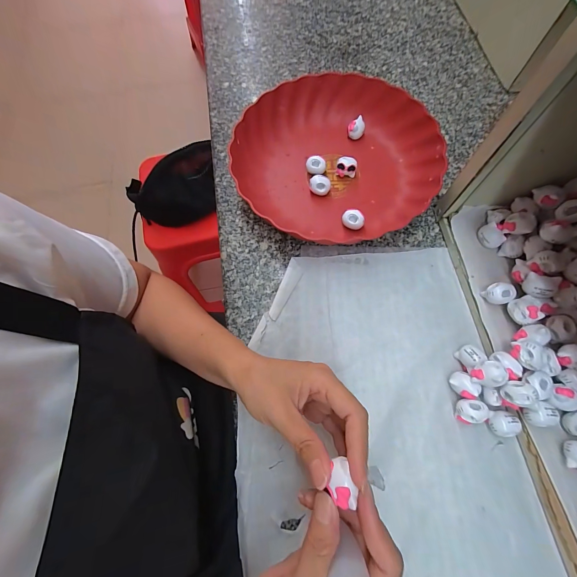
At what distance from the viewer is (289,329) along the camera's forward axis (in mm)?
303

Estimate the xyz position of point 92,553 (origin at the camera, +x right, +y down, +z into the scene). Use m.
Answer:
(-0.120, 0.162, 0.173)

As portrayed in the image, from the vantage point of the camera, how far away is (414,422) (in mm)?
266

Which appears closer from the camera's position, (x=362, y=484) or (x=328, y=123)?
(x=362, y=484)

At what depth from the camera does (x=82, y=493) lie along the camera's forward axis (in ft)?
0.582

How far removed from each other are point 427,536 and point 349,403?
15.9 centimetres

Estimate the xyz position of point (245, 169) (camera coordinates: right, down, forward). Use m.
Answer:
(-0.053, -0.149, 0.355)

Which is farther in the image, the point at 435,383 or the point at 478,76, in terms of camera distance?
the point at 478,76

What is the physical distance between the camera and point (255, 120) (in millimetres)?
366

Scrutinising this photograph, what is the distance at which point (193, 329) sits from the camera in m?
0.275

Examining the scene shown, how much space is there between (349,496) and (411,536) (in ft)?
0.423

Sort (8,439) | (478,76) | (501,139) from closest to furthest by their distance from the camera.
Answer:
1. (8,439)
2. (501,139)
3. (478,76)

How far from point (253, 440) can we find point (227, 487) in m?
0.103

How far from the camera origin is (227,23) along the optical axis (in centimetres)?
51.1

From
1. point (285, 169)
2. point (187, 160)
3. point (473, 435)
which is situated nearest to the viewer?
point (473, 435)

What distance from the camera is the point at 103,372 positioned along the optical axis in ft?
0.677

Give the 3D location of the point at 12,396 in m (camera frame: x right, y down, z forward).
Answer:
(-0.156, 0.061, 0.161)

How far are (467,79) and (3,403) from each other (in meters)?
0.634

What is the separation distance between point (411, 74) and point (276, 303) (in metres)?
0.419

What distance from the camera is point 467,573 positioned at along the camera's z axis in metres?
0.228

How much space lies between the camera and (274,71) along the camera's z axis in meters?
0.454

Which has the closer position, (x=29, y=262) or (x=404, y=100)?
(x=29, y=262)

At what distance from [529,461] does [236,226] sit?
371 mm
